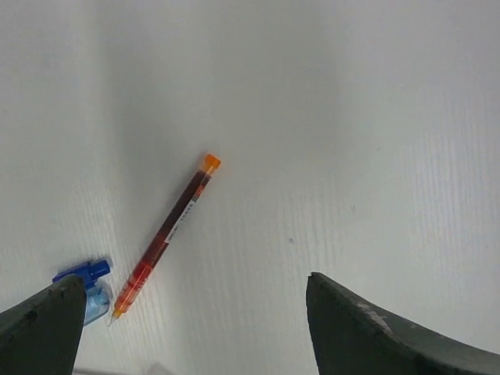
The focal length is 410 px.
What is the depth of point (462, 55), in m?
0.239
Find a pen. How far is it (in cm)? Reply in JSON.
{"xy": [211, 164], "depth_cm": 24.0}
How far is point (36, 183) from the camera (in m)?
0.242
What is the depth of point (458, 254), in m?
0.260
